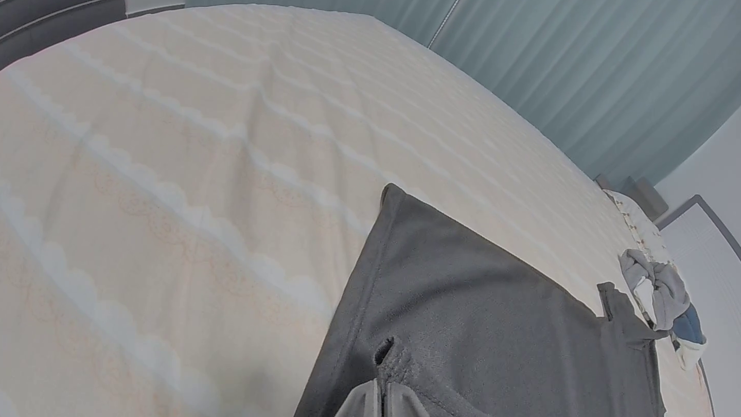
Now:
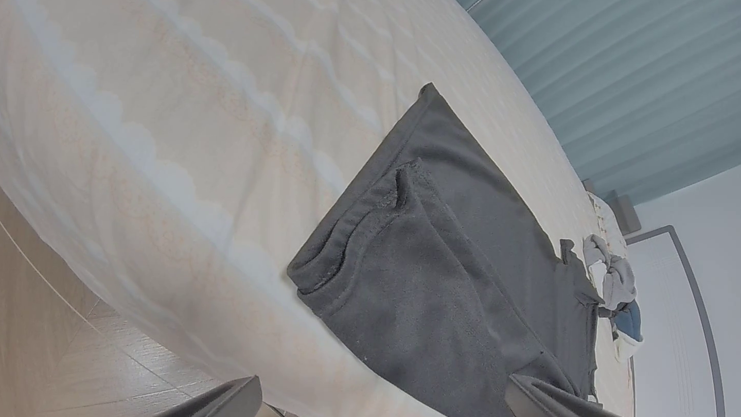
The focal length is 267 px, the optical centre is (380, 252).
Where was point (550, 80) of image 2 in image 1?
[533, 88]
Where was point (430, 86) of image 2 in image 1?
[391, 188]
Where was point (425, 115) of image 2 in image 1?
[391, 238]
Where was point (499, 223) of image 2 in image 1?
[522, 336]
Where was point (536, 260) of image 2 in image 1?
[576, 342]
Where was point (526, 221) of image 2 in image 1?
[555, 302]
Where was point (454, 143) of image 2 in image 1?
[440, 259]
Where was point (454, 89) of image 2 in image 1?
[429, 162]
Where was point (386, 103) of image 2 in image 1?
[330, 250]
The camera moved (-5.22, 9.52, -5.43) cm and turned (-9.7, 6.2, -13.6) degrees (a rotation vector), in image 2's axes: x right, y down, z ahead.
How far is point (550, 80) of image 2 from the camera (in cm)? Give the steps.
In image 1: (533, 88)
Lens distortion: too large to triangulate
Depth ≈ 119.7 cm
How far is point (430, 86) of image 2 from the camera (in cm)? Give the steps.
In image 1: (391, 188)
Lens distortion: too large to triangulate
Depth ≈ 27.5 cm
